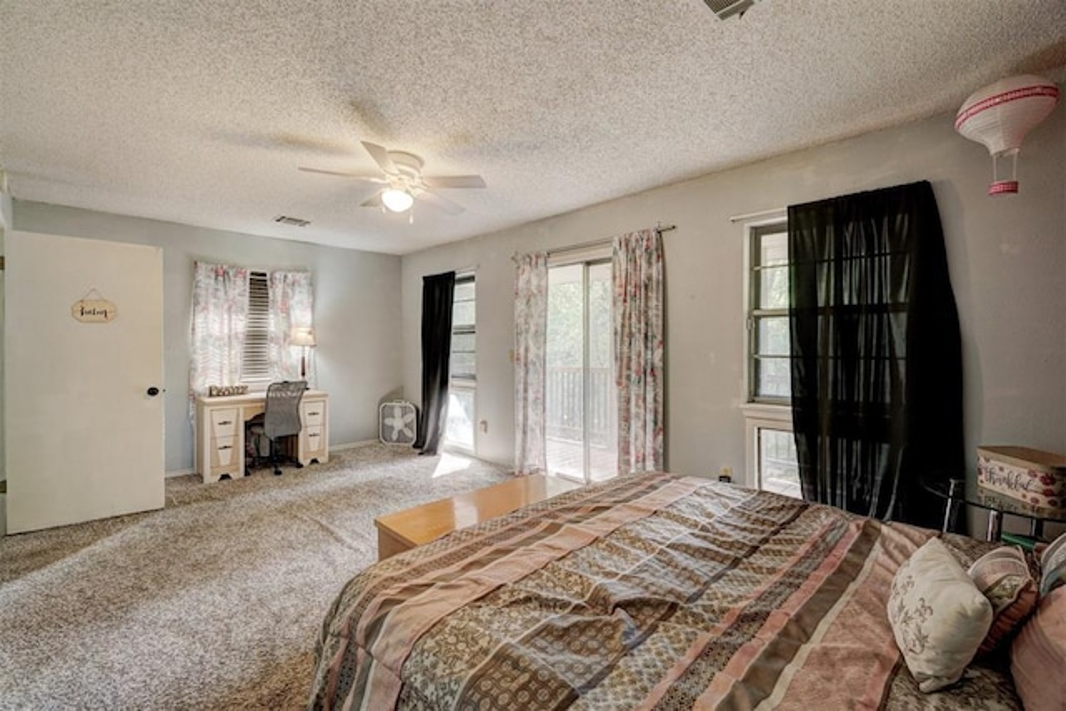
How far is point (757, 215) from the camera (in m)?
3.070
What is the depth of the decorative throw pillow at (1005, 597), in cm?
102.1
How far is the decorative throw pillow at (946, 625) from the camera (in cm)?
97.5
